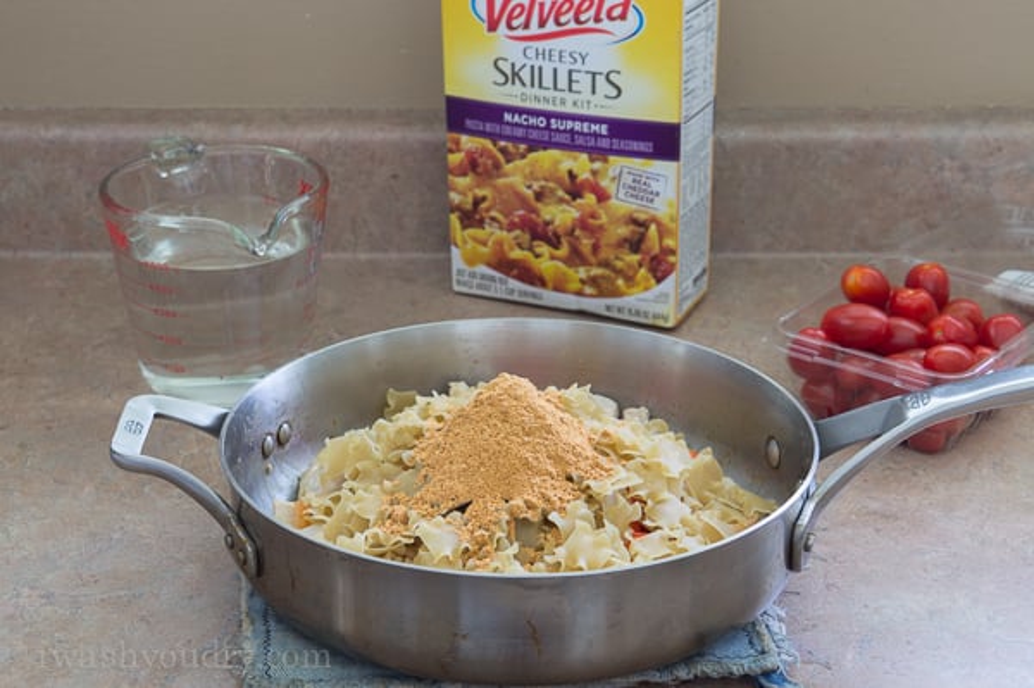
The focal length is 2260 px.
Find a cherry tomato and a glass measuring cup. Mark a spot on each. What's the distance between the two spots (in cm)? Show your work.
Cherry tomato: at (855, 326), depth ≈ 125.8 cm
Glass measuring cup: at (216, 262), depth ≈ 126.9 cm
Difference in the image plane ≈ 35.9 cm
Depth difference = 126.9 − 125.8 = 1.1 cm
Straight-line distance = √(difference in the image plane² + depth difference²) = √(35.9² + 1.1²) = 35.9 cm
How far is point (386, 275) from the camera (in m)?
1.434
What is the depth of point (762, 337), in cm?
134.4
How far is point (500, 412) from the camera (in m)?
1.095
